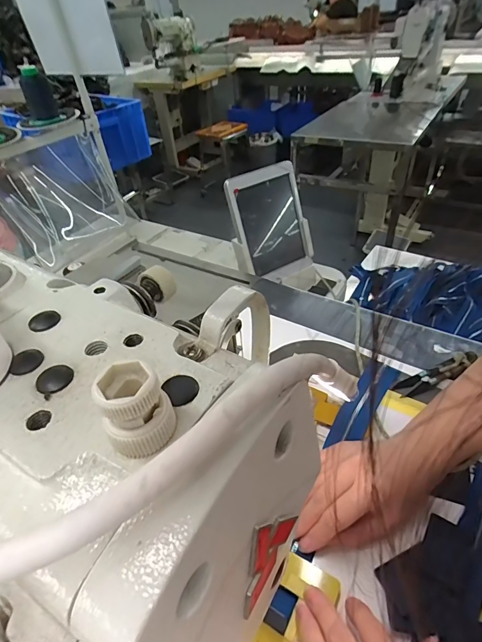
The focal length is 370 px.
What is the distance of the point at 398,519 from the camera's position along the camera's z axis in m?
0.307

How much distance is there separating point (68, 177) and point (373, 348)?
2.301 feet

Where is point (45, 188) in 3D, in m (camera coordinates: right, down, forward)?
(-0.401, -0.272, 0.770)

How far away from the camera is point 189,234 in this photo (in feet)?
3.213

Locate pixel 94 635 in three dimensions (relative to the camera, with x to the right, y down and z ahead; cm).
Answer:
(-3.4, 7.2, 8.6)

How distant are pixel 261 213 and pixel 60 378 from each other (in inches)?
24.52

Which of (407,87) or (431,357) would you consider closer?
(431,357)

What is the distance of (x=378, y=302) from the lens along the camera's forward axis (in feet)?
2.885

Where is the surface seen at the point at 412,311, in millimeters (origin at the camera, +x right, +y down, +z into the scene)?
(383, -22, 837)

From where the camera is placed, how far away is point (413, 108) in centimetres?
239.9

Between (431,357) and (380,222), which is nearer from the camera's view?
(431,357)

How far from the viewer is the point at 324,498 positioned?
0.307m

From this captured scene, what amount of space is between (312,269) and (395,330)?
31.0 cm

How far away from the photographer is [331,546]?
1.017 feet

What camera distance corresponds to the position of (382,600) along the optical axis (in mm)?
285

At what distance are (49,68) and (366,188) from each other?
1.417 m

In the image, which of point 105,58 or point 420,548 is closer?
point 420,548

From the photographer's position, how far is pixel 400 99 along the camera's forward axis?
2.335 m

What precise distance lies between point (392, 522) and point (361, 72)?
2.416 meters

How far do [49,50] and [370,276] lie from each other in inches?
36.35

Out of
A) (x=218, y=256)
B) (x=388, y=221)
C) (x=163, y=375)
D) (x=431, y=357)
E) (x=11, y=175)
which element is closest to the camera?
(x=163, y=375)

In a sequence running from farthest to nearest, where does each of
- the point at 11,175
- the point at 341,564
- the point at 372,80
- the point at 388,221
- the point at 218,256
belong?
the point at 388,221
the point at 372,80
the point at 218,256
the point at 11,175
the point at 341,564

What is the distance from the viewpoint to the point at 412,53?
2249mm
